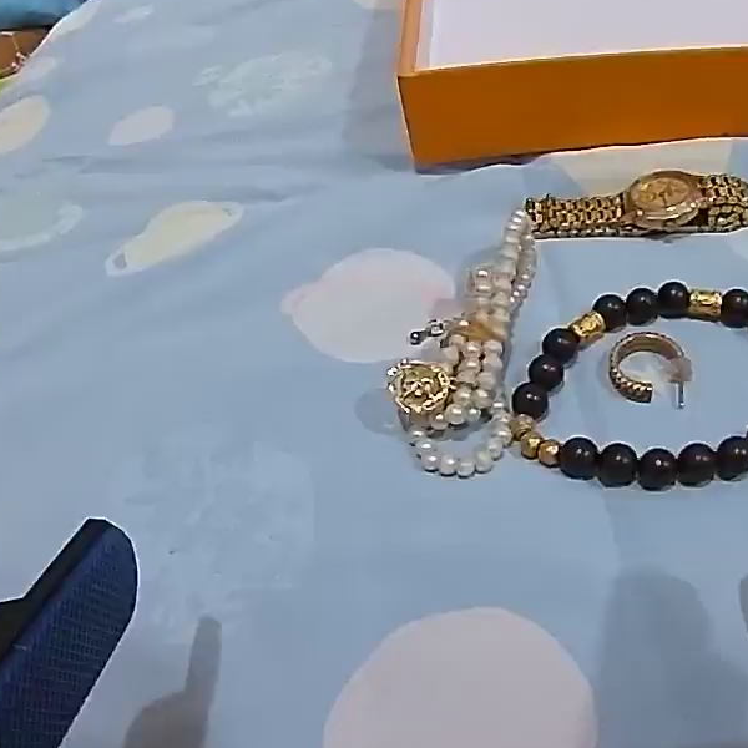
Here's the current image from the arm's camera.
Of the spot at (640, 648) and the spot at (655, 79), the spot at (640, 648) is lower.
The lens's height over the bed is 13.4 cm.
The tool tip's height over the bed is 1.9 cm.
